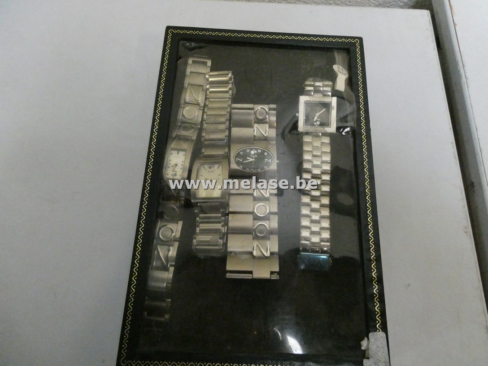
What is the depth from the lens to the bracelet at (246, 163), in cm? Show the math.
Edges: (252, 105), (251, 278)
Real size across the line of sight ~ 11.6 cm
Size in the image = sqrt((252 - 251)**2 + (278 - 105)**2) = 173 px
Focal length ~ 340 px
Depth = focal length * real size / size in the image = 340 * 11.6 / 173 = 22.8 cm
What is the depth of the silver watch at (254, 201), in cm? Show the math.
Edges: (252, 105), (251, 278)
Real size across the line of sight ~ 11.6 cm
Size in the image = sqrt((252 - 251)**2 + (278 - 105)**2) = 173 px
Depth = focal length * real size / size in the image = 340 * 11.6 / 173 = 22.8 cm
